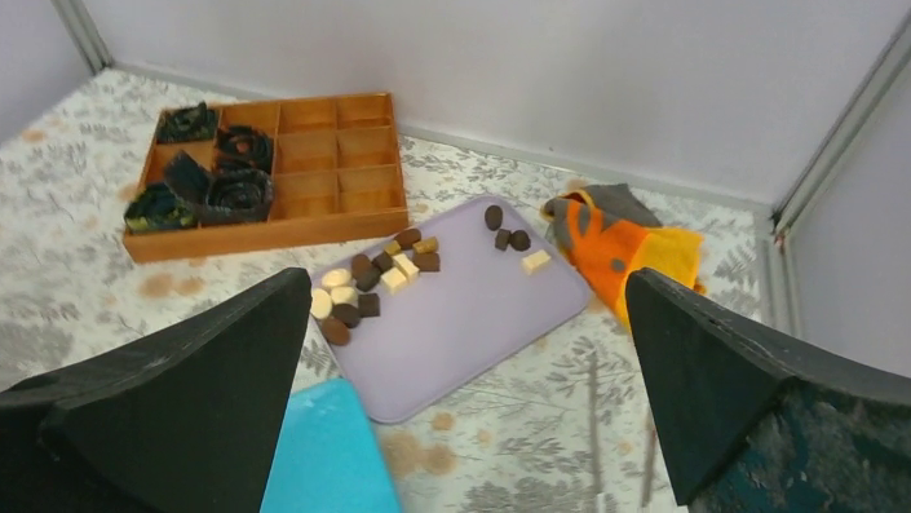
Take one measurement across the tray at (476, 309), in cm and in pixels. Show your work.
Real span ≈ 30.3 cm
Opposite edges: (341, 366), (544, 240)
Span in pixels = √((544 - 341)² + (366 - 240)²) = 239 px
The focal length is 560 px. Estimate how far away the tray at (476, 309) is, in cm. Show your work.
Distance from the camera = focal length × real span / span in pixels = 560 × 30.3 / 239 = 71.0 cm
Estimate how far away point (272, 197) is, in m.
0.702
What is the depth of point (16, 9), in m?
0.851
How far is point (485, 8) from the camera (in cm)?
74.0
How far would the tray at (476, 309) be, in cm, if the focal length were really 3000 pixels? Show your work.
Distance from the camera = focal length × real span / span in pixels = 3000 × 30.3 / 239 = 380.3 cm
